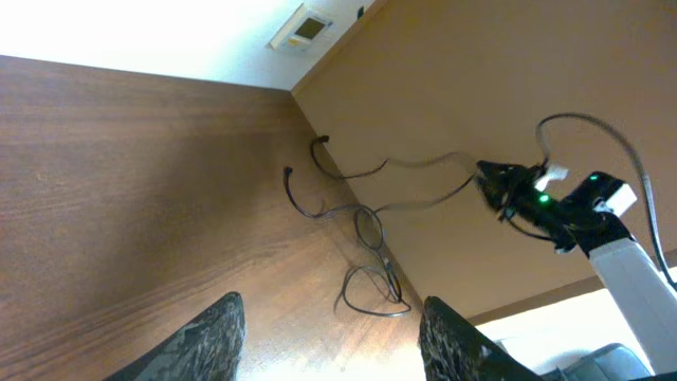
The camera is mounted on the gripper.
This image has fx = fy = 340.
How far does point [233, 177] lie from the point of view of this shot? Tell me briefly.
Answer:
The distance from the camera to point [233, 177] is 26.8 inches.
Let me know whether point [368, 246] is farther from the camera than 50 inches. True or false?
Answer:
false
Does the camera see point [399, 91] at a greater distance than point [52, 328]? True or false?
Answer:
true
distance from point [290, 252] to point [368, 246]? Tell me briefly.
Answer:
The distance from point [290, 252] to point [368, 246] is 11.4 inches.
